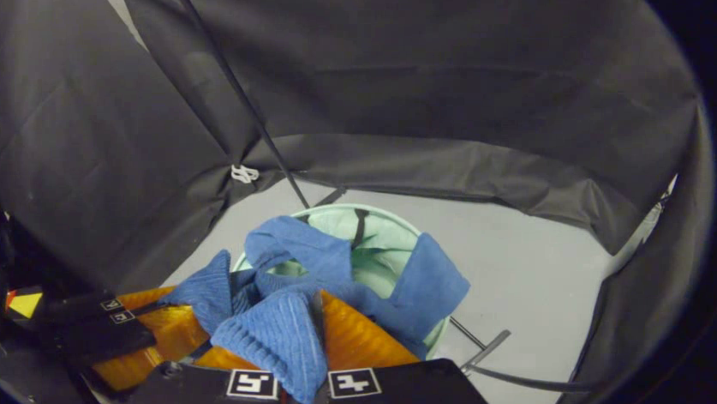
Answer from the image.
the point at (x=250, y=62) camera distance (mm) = 633
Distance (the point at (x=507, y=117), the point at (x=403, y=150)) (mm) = 379
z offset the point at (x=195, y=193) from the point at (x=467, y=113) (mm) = 302
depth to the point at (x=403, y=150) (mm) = 906
